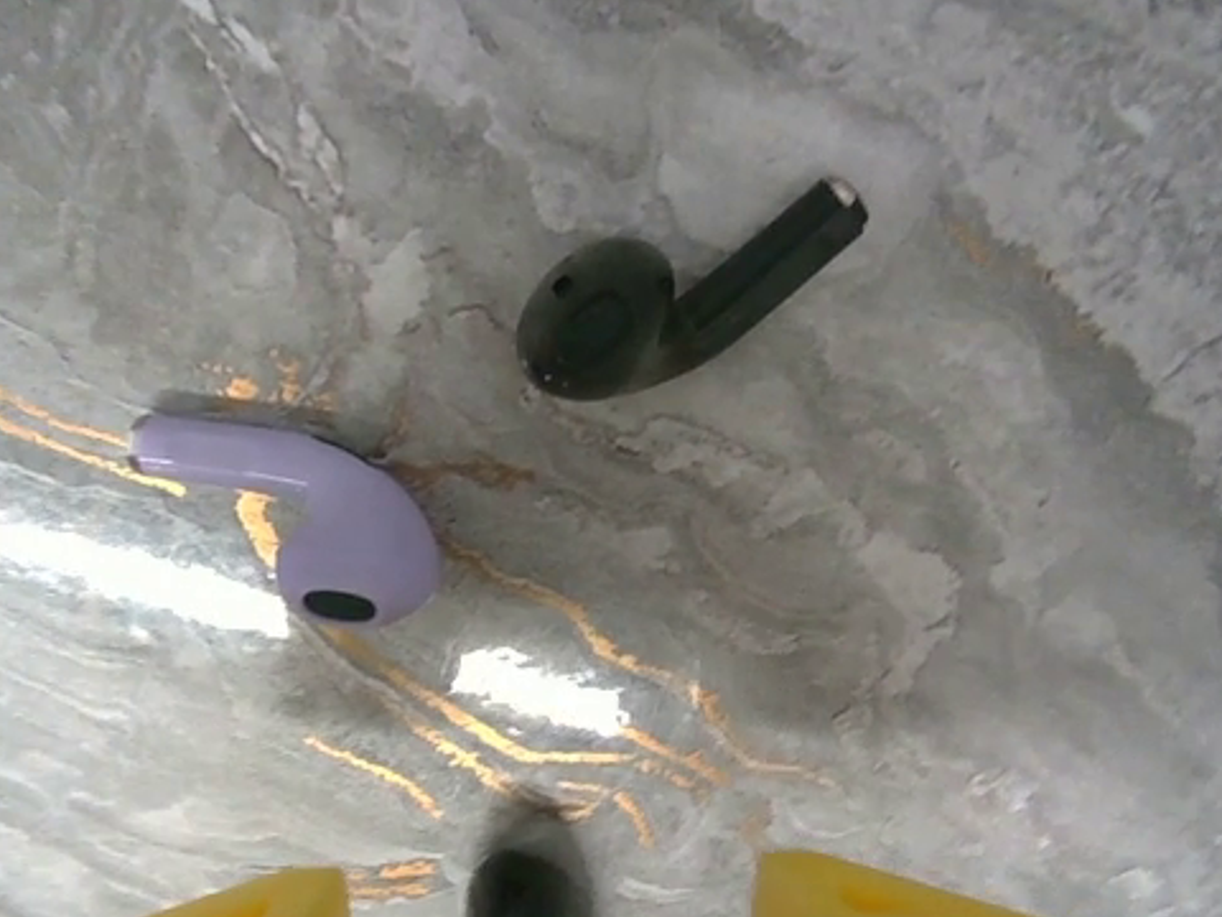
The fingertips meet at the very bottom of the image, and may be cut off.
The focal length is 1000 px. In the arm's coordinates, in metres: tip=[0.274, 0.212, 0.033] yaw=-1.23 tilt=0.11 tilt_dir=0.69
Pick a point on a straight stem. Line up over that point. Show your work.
Straight stem: at (775, 263)
Spot straight below the gripper: (557, 774)
Error right in the picture ≈ 0.020 m
Error up in the picture ≈ 0.057 m
Picture right, in the arm's axes = (cos(yaw), sin(yaw)) = (cos(-1.23), sin(-1.23)) = (0.334, -0.942)
Picture up, in the arm's axes = (-sin(yaw), cos(yaw)) = (0.942, 0.334)
Move = error right × picture right + error up × picture up = 0.020 × (0.334, -0.942) + 0.057 × (0.942, 0.334) = (0.060, 0.000) m
Goal = tip + move = (0.274, 0.212) + (0.060, 0.000) = (0.334, 0.212) m
Distance to move = √(0.060² + 0.000²) = 0.060 m
Already lined up (within 0.02 m)? 0.060 ≥ 0.02, so no
